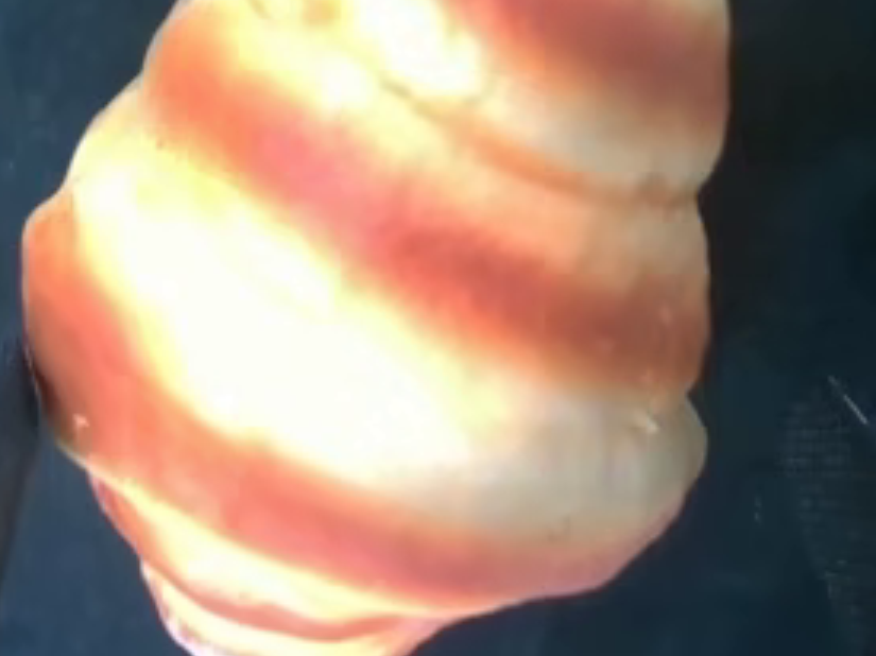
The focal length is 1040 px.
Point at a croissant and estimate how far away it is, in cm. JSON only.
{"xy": [390, 281], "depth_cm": 8.7}
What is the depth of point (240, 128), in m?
0.09
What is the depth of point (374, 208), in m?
0.09
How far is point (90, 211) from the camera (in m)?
0.10
